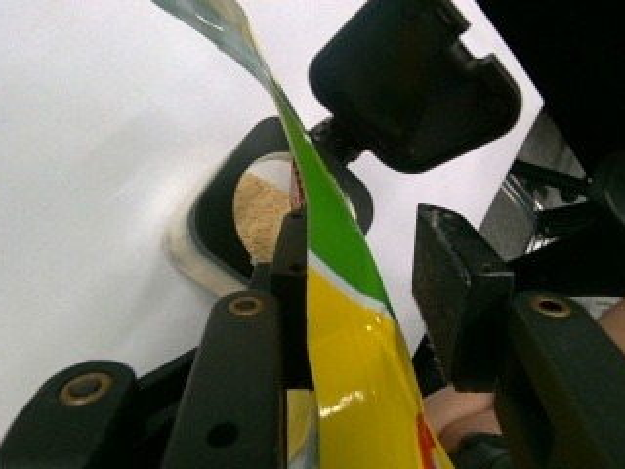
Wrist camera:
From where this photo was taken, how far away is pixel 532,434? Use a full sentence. By my estimate, pixel 532,434 is 6.7 centimetres from the camera.
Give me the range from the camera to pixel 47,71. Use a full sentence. The camera sees pixel 47,71 at a depth of 22.6 centimetres.
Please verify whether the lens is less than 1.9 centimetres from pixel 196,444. No
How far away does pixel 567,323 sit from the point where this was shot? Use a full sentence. The distance from the camera to pixel 567,323 is 6.8 centimetres.
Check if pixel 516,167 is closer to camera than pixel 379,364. No
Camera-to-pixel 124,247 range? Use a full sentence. From the lens, pixel 124,247 is about 23.3 centimetres away.
